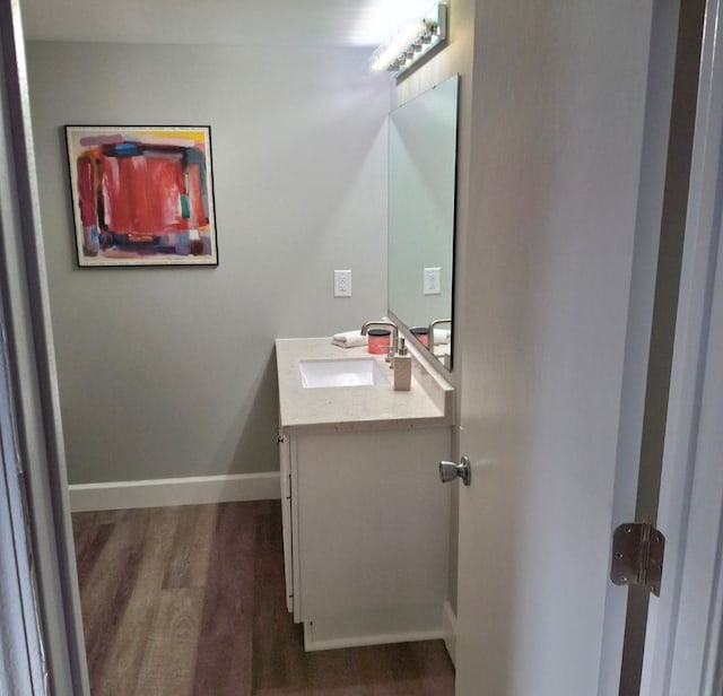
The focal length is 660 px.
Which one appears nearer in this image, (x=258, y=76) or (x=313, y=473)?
(x=313, y=473)

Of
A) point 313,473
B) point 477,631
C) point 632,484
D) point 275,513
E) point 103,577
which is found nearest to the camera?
point 632,484

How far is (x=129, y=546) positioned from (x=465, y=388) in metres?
2.08

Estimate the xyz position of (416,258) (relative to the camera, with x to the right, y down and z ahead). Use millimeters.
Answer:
(214, -351, 2584)

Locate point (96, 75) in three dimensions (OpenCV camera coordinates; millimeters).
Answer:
(-1131, -1165, 2822)

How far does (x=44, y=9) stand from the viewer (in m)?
2.33

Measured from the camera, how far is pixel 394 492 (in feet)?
7.16

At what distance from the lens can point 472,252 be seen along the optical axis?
54.3 inches

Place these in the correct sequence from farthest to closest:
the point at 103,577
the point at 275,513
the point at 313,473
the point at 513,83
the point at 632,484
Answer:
the point at 275,513 > the point at 103,577 > the point at 313,473 > the point at 513,83 > the point at 632,484

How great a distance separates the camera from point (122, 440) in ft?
10.6

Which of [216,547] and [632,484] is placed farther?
[216,547]

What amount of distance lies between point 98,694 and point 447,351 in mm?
1522

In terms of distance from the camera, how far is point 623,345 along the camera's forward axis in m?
0.82

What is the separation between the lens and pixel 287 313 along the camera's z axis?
10.4 feet

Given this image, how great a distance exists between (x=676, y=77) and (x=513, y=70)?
42 centimetres

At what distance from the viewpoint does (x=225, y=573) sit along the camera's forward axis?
8.82 feet

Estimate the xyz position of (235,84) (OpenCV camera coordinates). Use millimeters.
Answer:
(-553, -1158, 2902)

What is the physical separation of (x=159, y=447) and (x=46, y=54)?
1.82 meters

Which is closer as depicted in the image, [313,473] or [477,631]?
[477,631]

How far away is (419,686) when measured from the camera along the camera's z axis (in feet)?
6.84

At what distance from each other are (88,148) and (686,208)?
2.71 metres

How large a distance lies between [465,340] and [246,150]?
1.90 metres

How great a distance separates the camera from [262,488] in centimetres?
332
